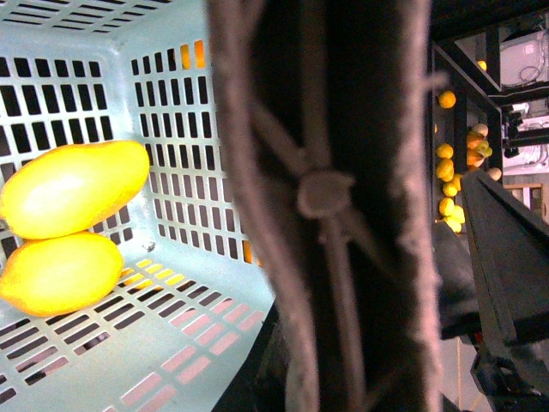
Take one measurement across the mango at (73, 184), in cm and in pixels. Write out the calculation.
Physical size ~ 6.1 cm
Edge pixels: (59, 146), (89, 227)
Size in pixels = sqrt((89 - 59)**2 + (227 - 146)**2) = 86 px
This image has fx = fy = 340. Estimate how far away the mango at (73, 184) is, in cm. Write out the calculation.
Depth = focal length * physical size / size in pixels = 340 * 6.1 / 86 = 24.1 cm
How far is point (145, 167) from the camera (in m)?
0.289
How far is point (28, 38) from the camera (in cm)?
24.7
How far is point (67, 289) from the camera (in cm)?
24.5
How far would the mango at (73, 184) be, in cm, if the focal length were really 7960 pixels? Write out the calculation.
Depth = focal length * physical size / size in pixels = 7960 * 6.1 / 86 = 564.6 cm
